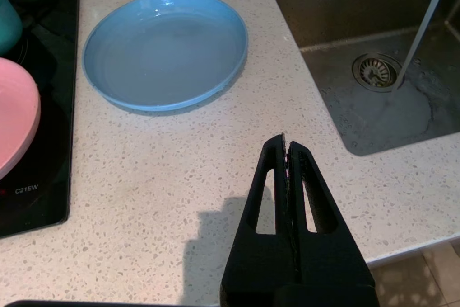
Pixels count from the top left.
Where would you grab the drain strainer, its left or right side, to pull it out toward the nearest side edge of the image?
Right
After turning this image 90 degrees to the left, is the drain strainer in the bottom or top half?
Top
